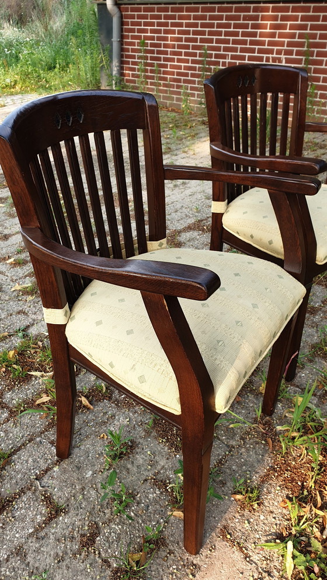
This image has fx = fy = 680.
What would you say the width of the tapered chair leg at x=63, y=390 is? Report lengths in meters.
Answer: About 0.05 m
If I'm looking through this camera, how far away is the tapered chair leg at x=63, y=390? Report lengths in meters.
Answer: About 1.85 m
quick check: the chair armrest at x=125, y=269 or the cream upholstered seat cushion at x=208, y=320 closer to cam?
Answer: The chair armrest
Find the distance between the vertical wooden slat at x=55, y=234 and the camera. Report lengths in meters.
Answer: About 1.71 m
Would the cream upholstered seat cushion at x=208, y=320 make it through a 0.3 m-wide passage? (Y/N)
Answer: N
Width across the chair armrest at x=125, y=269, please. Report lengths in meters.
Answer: About 0.05 m
